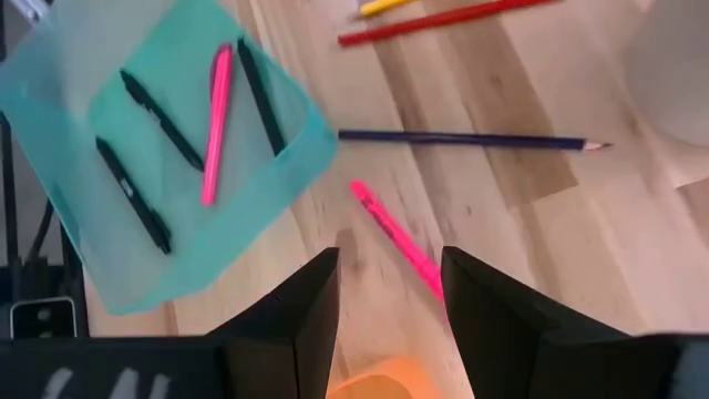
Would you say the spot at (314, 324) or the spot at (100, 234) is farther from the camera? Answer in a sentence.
It's the spot at (100, 234).
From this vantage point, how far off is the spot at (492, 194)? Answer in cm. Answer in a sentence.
I'd estimate 23.0 cm.
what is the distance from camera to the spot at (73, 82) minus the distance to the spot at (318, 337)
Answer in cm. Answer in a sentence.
It's 26.5 cm farther away.
